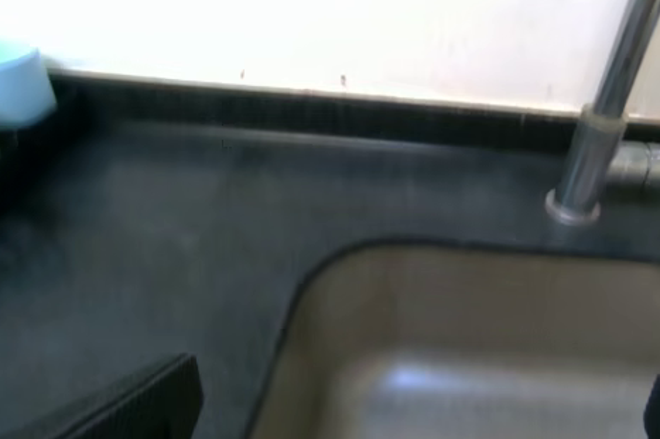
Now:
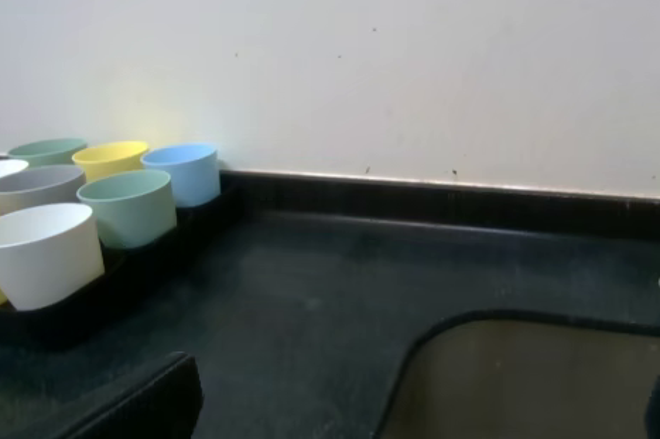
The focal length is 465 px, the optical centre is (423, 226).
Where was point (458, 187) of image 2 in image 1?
[347, 96]
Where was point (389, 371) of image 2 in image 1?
[276, 314]
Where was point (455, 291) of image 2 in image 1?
[346, 217]
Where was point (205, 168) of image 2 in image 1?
[27, 73]
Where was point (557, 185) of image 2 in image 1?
[453, 95]
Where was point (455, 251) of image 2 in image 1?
[347, 169]
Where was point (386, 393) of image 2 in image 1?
[274, 338]
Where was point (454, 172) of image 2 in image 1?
[342, 79]
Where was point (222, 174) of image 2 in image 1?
[54, 78]
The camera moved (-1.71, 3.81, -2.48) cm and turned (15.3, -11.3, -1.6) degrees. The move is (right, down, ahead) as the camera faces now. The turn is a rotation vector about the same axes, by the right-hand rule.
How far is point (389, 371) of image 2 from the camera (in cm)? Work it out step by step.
Match in image 1: (276, 314)
Lens distortion: small
Corrected for the turn = (276, 314) rotated by (-15.3, 11.3, 1.6) degrees = (360, 443)
Parallax in y = 443 - 371 = 72 px
Pixels from centre = 443 - 226 = 217 px
Depth = (focal length * move down - pixels from centre * move ahead) / parallax = (465 * 3.81 - 217 * (-2.48)) / 72 = (1771.65 - (-538.16)) / 72 = 2309.81 / 72 = 32.1 cm
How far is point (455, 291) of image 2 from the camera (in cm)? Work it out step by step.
Match in image 1: (346, 217)
Lens distortion: small
Corrected for the turn = (346, 217) rotated by (-15.3, 11.3, 1.6) degrees = (437, 342)
Parallax in y = 342 - 291 = 51 px
Pixels from centre = 342 - 226 = 116 px
Depth = (focal length * move down - pixels from centre * move ahead) / parallax = (465 * 3.81 - 116 * (-2.48)) / 51 = (1771.65 - (-287.68)) / 51 = 2059.33 / 51 = 40.4 cm
